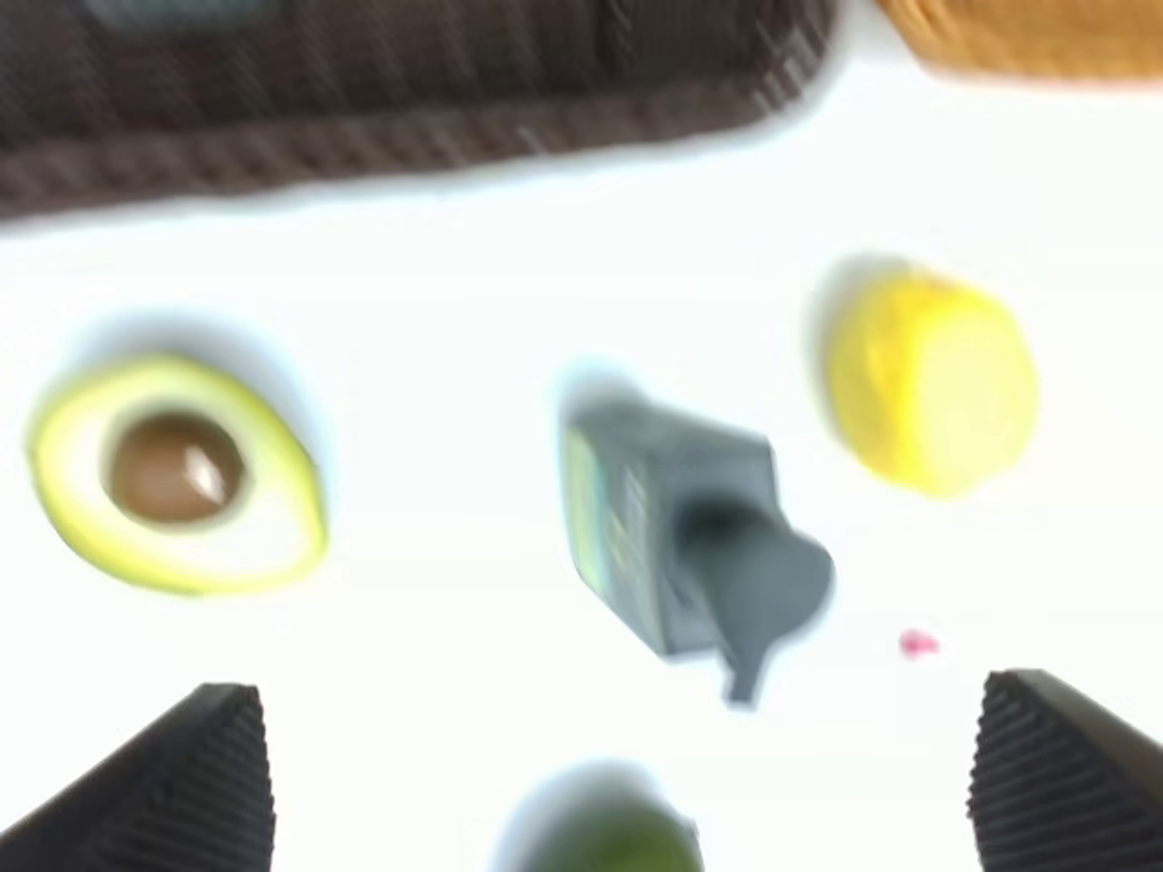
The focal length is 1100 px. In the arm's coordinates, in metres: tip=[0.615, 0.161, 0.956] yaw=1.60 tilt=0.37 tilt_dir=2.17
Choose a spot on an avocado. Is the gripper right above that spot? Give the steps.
Avocado: pixel (178, 475)
Going straight down, the gripper lands at: (355, 387)
Error right in the image ~ -0.052 m
Error up in the image ~ -0.015 m
Image right, in the arm's axes = (cos(yaw), sin(yaw)) = (cos(1.60), sin(1.60)) = (-0.029, 1.000)
Image up, in the arm's axes = (-sin(yaw), cos(yaw)) = (-1.000, -0.029)
Move = error right * image right + error up * image up = -0.052 * (-0.029, 1.000) + (-0.015) * (-1.000, -0.029) = (0.017, -0.052) m
Goal = tip + move = (0.615, 0.161) + (0.017, -0.052) = (0.632, 0.109) m
Distance to move = sqrt(0.017**2 + (-0.052)**2) = 0.055 m
Lined up (within 0.02 m)? 0.055 >= 0.02, so no
